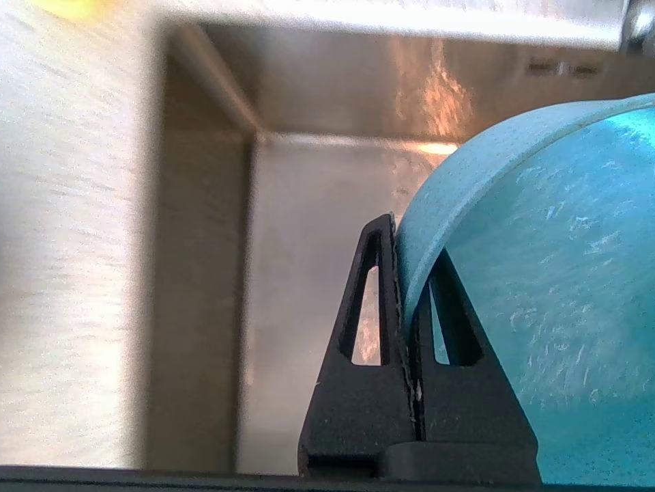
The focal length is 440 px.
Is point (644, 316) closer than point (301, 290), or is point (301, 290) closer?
point (644, 316)

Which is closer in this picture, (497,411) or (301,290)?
(497,411)

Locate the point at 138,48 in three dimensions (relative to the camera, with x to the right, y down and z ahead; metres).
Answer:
(-0.098, -0.103, 0.240)

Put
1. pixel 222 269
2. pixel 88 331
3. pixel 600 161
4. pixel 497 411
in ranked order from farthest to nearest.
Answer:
pixel 222 269
pixel 88 331
pixel 600 161
pixel 497 411

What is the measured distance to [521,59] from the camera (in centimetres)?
26.8

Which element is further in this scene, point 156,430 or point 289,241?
point 289,241

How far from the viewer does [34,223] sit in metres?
0.24

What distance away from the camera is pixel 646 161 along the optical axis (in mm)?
130

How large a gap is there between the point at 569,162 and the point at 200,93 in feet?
0.79

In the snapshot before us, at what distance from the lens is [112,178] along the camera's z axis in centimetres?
23.8

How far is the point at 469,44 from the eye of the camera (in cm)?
25.5

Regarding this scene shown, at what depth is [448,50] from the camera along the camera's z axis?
10.36 inches

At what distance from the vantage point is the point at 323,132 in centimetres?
42.9

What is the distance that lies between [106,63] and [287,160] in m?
0.22

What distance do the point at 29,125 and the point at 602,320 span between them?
11.00 inches

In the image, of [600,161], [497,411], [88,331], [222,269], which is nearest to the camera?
[497,411]

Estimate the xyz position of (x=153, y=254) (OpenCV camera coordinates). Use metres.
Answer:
(-0.095, 0.005, 0.248)

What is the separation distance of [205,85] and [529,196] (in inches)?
9.36

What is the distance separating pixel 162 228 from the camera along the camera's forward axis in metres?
0.26

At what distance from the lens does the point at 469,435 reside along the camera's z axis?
0.229 feet

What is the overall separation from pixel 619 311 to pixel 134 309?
222 mm

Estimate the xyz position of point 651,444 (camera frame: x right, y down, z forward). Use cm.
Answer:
(9.5, 5.8, 12.3)

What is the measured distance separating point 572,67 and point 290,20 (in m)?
0.18
